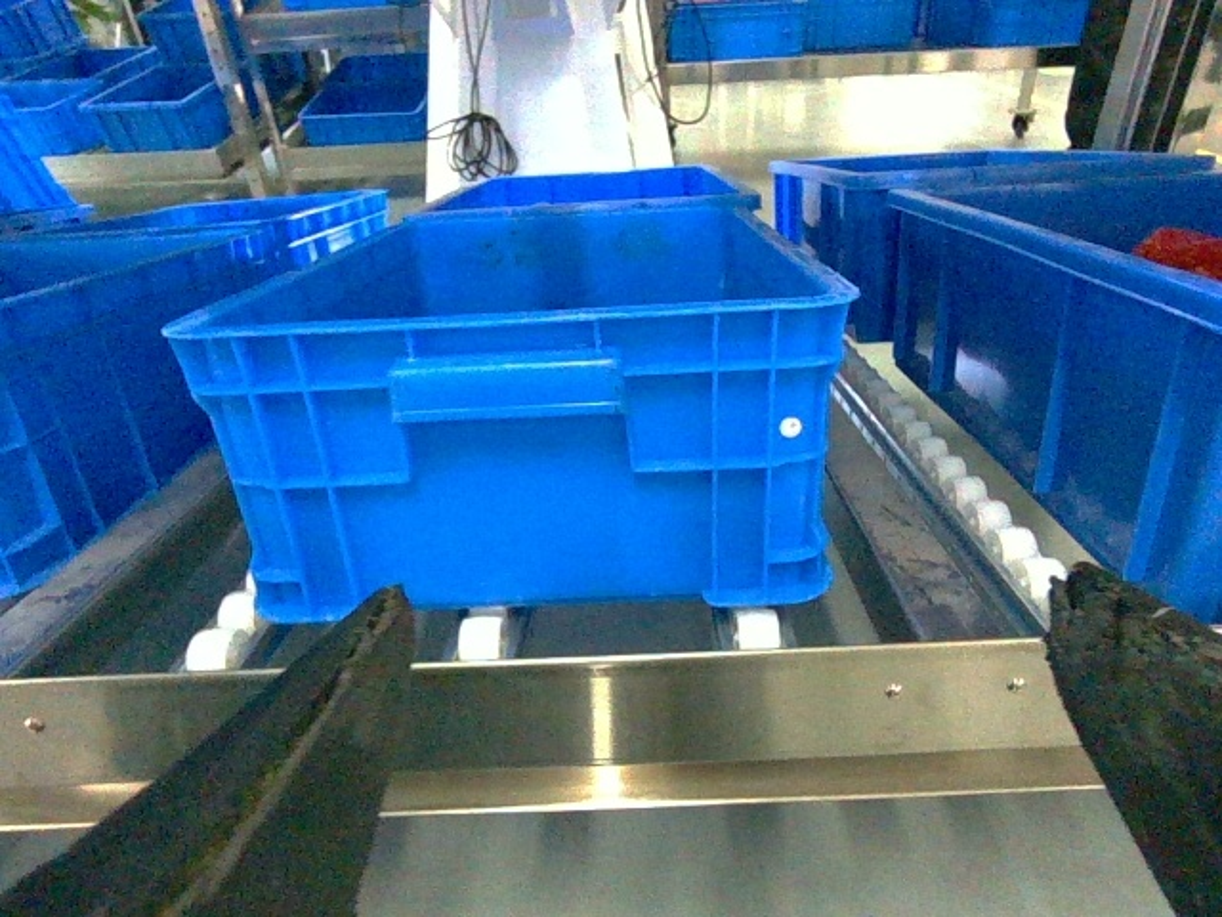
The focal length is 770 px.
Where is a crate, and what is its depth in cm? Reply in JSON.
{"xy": [575, 411], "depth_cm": 34.0}
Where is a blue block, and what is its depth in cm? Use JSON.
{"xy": [1066, 348], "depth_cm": 45.3}
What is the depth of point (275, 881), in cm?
6.7
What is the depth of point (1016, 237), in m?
0.501
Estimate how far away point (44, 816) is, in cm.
38.3
